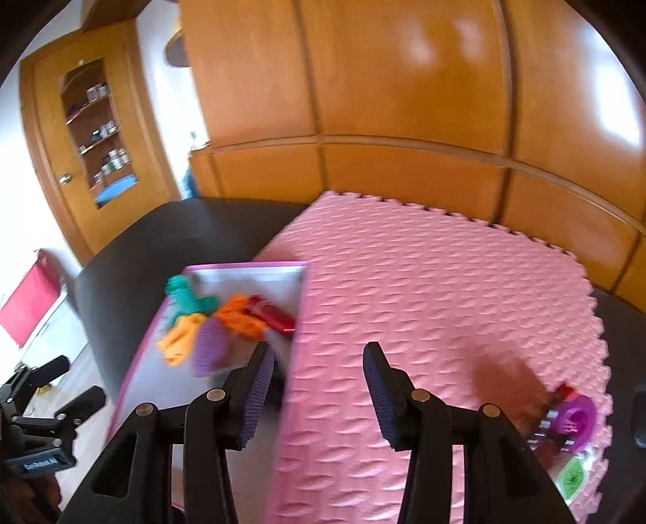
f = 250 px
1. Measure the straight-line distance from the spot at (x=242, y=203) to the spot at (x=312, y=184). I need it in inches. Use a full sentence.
A straight line from the spot at (x=242, y=203) to the spot at (x=312, y=184) would be 8.8 in long.
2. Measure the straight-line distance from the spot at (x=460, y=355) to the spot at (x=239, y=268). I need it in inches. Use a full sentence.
A straight line from the spot at (x=460, y=355) to the spot at (x=239, y=268) would be 11.4 in long.
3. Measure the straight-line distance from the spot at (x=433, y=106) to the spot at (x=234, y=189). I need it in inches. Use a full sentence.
A straight line from the spot at (x=433, y=106) to the spot at (x=234, y=189) would be 23.2 in long.
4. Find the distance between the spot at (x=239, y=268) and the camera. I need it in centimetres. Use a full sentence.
Relative to the camera, the spot at (x=239, y=268) sits at a depth of 32.3 cm.
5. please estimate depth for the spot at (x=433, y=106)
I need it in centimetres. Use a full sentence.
The spot at (x=433, y=106) lies at roughly 30.8 cm from the camera.
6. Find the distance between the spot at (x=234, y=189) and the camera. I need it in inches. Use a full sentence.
The estimated depth of the spot at (x=234, y=189) from the camera is 27.2 in.
